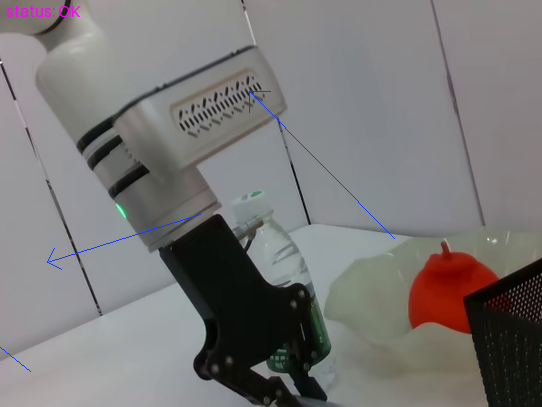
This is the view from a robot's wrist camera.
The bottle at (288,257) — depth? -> 0.453 meters
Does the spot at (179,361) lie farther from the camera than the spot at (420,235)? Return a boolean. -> False
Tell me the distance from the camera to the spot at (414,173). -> 0.754 meters
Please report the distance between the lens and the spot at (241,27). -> 0.955 meters
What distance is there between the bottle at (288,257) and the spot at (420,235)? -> 0.389 meters
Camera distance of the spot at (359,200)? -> 0.882 meters
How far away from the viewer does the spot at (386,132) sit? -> 0.769 meters
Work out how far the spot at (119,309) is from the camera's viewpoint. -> 0.871 meters
